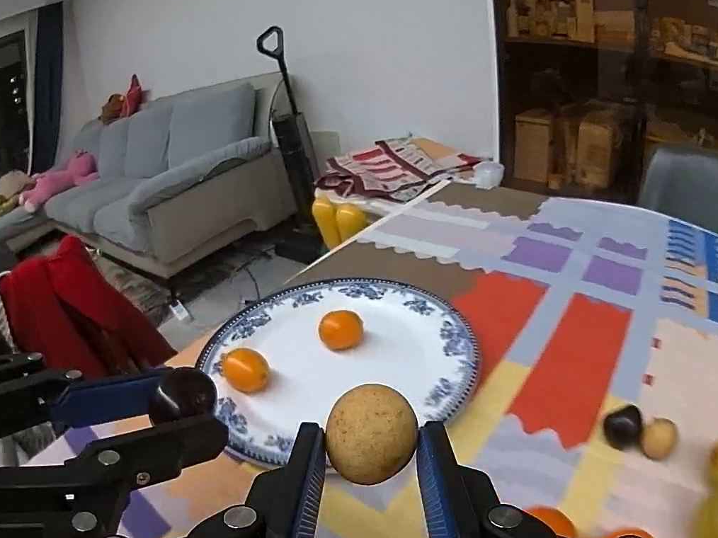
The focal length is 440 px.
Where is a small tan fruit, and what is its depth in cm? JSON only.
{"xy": [369, 429], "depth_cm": 11.3}
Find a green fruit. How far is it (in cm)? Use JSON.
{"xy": [716, 528], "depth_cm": 14.7}
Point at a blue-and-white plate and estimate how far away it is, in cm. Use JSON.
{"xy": [420, 349], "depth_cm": 33.8}
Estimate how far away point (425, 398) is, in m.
0.288
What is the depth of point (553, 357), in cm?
31.9
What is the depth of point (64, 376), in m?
0.144
